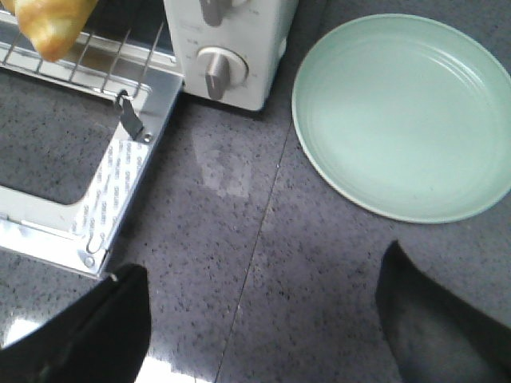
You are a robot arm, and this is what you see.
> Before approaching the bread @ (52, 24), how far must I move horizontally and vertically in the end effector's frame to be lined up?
To line the gripper up with the bread @ (52, 24) in its own frame, it should move 12.9 centimetres to the left and 7.6 centimetres up.
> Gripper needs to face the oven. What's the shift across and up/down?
The move is 9.3 centimetres to the left and 5.7 centimetres up.
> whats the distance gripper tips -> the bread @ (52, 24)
Around 22.5 centimetres, I'd say.
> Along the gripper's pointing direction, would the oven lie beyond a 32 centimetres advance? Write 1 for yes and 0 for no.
0
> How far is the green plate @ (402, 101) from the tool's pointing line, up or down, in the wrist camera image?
Shift 1.4 centimetres up to line up.
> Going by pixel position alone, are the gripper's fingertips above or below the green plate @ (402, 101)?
In the picture, the gripper's fingertips are below the green plate @ (402, 101).
